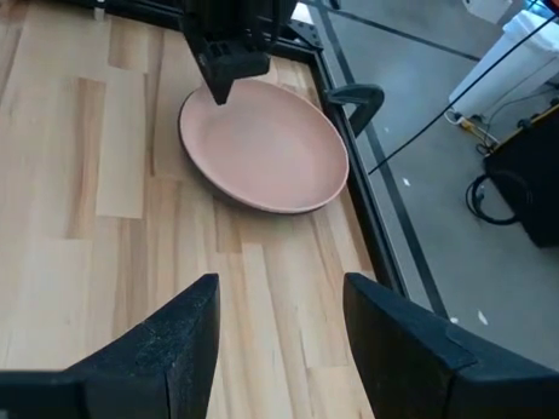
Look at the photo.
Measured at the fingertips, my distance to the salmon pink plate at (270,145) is 39 centimetres.
